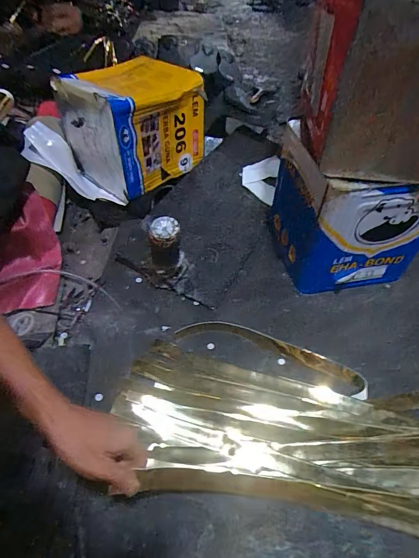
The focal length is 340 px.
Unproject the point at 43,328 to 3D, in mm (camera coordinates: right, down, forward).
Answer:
(-306, 91, 629)

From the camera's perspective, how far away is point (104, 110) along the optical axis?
68.4 centimetres

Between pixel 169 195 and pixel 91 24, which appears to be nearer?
pixel 169 195

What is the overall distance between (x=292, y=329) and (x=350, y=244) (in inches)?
7.34

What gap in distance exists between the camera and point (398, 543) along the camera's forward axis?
44.9 centimetres

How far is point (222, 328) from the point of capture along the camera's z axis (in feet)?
2.093

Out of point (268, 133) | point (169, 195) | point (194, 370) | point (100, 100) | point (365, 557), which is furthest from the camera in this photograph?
point (268, 133)

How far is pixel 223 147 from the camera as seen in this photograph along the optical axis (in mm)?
951

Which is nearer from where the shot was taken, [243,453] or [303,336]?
[243,453]

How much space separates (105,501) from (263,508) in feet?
0.748

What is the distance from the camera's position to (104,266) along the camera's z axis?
28.94 inches

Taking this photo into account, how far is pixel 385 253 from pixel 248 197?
14.20 inches

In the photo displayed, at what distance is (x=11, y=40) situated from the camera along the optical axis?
3.905ft

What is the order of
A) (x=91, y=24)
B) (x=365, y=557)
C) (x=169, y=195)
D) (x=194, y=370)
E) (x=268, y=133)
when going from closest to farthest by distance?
(x=365, y=557), (x=194, y=370), (x=169, y=195), (x=268, y=133), (x=91, y=24)

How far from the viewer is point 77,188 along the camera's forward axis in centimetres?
79.8

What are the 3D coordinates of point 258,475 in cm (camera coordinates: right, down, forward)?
(7.3, 29.0, 50.3)

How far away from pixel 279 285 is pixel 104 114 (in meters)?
0.498

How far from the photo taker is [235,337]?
0.629 m

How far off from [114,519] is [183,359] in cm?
24.9

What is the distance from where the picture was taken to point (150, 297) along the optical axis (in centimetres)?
67.9

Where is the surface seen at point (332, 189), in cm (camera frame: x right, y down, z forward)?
(17.9, -13.1, 49.8)

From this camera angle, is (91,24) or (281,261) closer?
(281,261)

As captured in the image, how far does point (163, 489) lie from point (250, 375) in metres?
0.219
